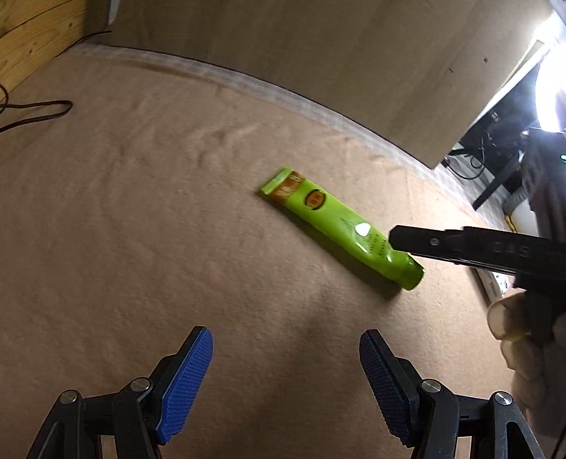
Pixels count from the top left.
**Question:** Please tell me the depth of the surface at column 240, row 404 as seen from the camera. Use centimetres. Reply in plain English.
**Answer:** Estimated at 13 cm.

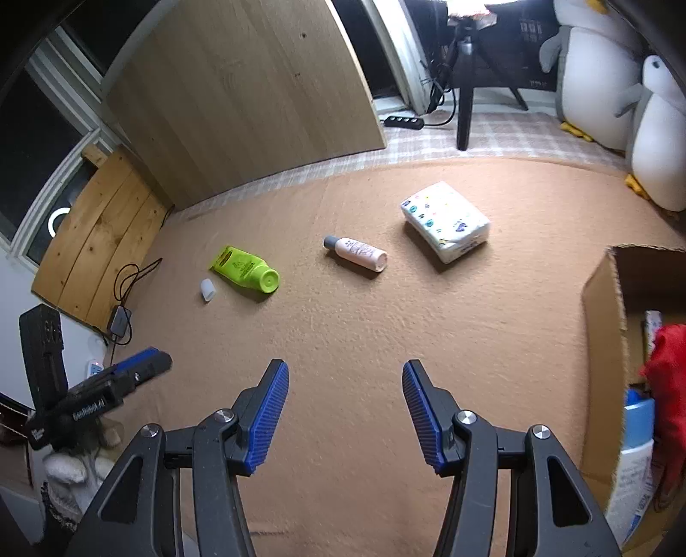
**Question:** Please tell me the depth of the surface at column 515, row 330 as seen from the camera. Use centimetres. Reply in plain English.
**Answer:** Estimated at 17 cm.

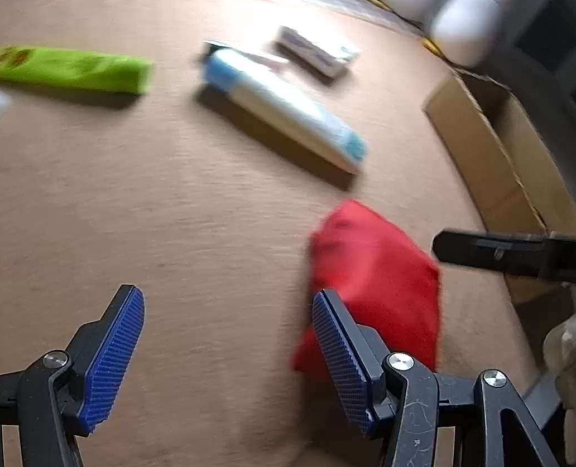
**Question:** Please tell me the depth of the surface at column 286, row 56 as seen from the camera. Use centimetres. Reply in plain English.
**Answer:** Estimated at 31 cm.

